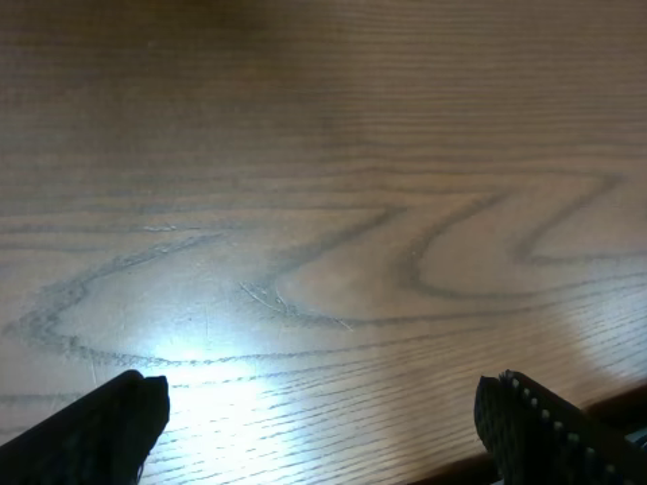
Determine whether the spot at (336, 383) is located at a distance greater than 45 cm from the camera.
No.
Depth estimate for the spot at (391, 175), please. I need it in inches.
Around 10.6 in.
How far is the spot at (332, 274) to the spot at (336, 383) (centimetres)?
Around 7.2 cm.
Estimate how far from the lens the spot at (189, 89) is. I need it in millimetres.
Around 222 mm.
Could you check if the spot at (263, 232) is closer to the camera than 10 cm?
No.
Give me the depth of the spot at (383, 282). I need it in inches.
Around 11.0 in.
